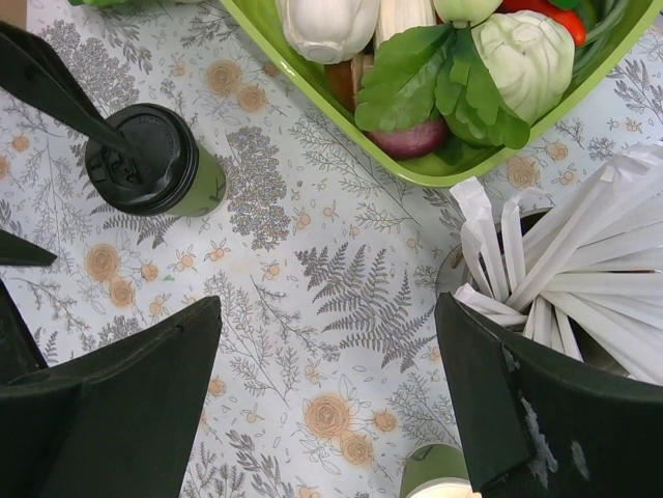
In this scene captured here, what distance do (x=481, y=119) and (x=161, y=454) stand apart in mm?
257

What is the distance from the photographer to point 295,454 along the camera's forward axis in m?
0.400

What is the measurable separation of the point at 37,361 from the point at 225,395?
0.720 feet

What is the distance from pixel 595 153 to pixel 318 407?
1.177 ft

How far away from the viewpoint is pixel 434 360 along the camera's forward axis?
0.388 metres

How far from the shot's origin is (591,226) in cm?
21.7

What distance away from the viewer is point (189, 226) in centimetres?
42.9

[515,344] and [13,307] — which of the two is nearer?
[515,344]

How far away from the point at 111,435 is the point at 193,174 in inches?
10.54

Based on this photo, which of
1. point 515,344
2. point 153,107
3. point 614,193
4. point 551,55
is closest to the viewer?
point 515,344

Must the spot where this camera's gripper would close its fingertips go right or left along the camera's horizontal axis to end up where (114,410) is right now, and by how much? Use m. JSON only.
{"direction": "left", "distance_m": 0.040}

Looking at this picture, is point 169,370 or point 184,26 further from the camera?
point 184,26

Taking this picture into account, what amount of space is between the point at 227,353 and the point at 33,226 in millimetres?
267

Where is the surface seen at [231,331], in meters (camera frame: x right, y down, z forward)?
(-0.103, 0.080, 0.416)

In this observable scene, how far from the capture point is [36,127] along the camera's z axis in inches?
18.14

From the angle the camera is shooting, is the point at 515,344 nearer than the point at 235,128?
Yes

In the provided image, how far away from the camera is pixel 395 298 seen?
396mm

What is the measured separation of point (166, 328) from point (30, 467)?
52mm

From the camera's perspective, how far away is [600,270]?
0.245 m

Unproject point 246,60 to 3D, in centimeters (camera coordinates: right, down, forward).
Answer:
(-9.2, -20.5, 43.1)

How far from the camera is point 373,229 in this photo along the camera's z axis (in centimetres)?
40.3

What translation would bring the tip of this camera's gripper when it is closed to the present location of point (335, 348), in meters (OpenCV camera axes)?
(0.005, 0.074, 0.252)

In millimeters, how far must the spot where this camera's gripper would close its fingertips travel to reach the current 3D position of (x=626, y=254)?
185

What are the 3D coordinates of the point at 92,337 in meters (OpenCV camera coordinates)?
(-0.259, 0.091, 0.436)

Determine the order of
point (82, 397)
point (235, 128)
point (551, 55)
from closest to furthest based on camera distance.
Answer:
1. point (82, 397)
2. point (551, 55)
3. point (235, 128)

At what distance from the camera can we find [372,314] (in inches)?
15.68

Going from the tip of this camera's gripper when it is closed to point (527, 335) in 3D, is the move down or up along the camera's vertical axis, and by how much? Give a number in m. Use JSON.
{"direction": "down", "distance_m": 0.032}
